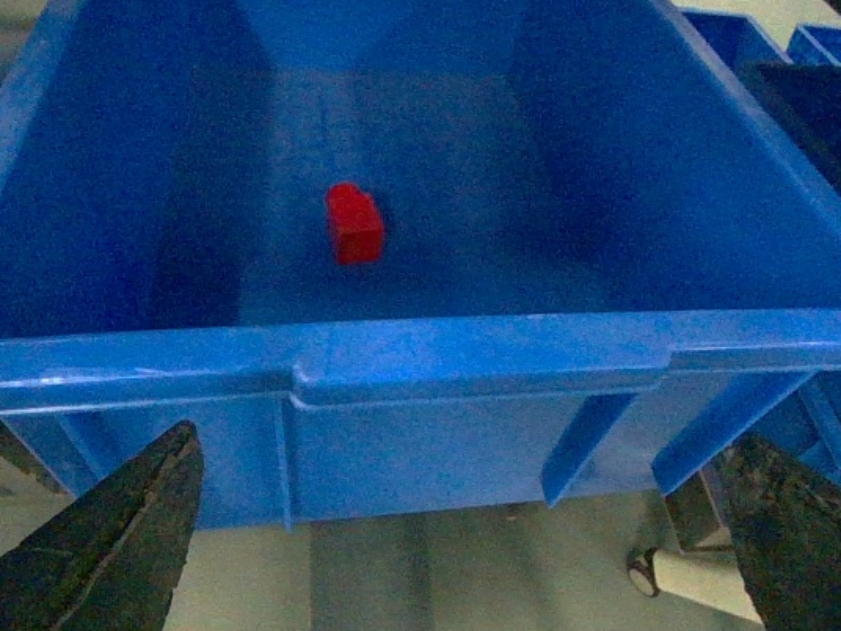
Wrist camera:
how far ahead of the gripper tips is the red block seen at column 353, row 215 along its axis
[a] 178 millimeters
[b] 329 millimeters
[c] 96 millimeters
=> [b] 329 millimeters
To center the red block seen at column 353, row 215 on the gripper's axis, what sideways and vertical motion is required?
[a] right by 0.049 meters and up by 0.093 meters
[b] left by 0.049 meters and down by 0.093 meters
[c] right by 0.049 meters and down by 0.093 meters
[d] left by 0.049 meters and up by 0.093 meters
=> [b] left by 0.049 meters and down by 0.093 meters
